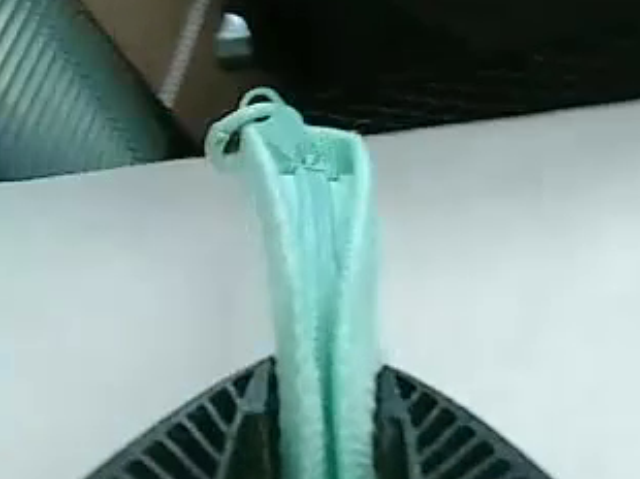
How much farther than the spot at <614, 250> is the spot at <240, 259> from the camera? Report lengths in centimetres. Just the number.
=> 6.0
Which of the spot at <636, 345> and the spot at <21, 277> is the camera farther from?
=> spot at <21, 277>
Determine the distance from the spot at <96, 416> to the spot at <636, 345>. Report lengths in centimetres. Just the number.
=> 22.4
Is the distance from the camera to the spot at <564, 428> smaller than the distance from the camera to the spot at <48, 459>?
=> yes
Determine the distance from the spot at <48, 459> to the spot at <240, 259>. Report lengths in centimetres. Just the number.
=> 11.8
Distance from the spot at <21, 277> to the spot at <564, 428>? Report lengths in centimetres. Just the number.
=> 27.7
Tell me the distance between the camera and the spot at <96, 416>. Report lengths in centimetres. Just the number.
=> 40.1
